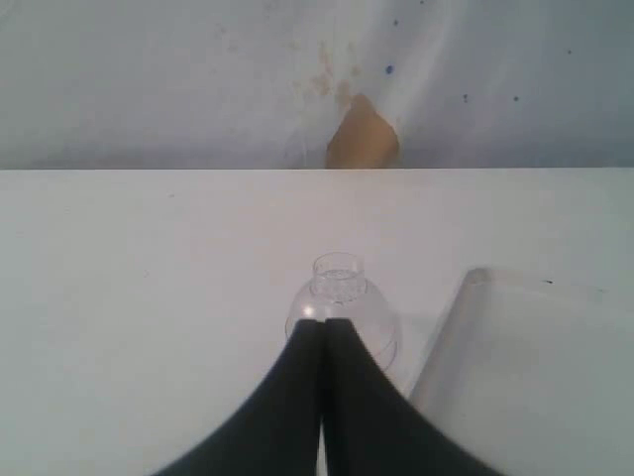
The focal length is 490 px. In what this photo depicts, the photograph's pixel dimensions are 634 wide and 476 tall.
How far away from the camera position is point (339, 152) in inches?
29.22

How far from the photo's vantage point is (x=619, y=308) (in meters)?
0.424

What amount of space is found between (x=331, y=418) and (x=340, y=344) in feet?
0.046

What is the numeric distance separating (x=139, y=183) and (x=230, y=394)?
414mm

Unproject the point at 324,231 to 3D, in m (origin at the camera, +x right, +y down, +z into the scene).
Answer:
(0.011, 0.018, 0.557)

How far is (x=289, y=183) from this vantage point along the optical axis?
672 mm

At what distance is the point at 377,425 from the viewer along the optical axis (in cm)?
7.2

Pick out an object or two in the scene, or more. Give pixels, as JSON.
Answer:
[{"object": "clear domed plastic lid", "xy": [340, 298]}]

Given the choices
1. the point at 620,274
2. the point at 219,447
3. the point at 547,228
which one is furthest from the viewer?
the point at 547,228

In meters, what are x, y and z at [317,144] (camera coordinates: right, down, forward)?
(0.003, -0.109, 0.740)

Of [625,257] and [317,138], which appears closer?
[625,257]

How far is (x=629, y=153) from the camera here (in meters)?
0.719

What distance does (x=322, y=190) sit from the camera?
25.59 inches

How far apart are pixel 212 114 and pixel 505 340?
1.691 ft

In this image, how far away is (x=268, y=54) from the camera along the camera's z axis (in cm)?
68.0

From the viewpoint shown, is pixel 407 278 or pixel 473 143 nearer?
pixel 407 278

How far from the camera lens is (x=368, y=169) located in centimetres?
73.8

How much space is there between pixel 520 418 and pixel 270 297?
0.225 metres
